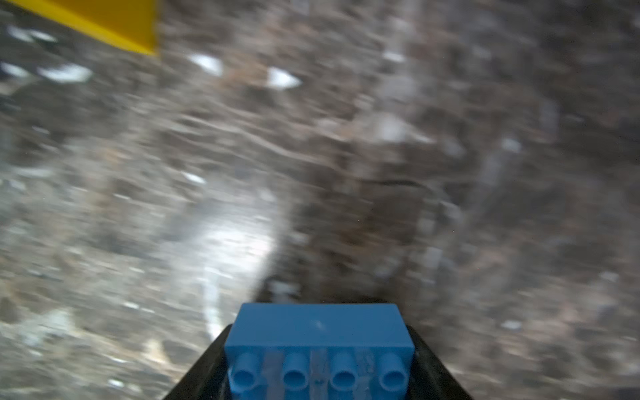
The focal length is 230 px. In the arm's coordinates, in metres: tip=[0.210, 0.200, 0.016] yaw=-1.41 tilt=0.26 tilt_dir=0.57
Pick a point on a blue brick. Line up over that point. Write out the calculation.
Blue brick: at (317, 323)
Going straight down, the gripper lands at: (317, 333)
Error right in the picture: about 0.001 m
Error up in the picture: about 0.013 m
Picture right, in the arm's axes = (cos(yaw), sin(yaw)) = (cos(-1.41), sin(-1.41)) = (0.160, -0.987)
Picture up, in the arm's axes = (-sin(yaw), cos(yaw)) = (0.987, 0.160)
Move = error right * picture right + error up * picture up = 0.001 * (0.160, -0.987) + 0.013 * (0.987, 0.160) = (0.013, 0.001) m
Target = tip + move = (0.210, 0.200) + (0.013, 0.001) = (0.223, 0.201) m
Length of the move = sqrt(0.013^2 + 0.001^2) = 0.013 m
Lined up before the move (within 0.02 m)? 0.013 < 0.02, so yes
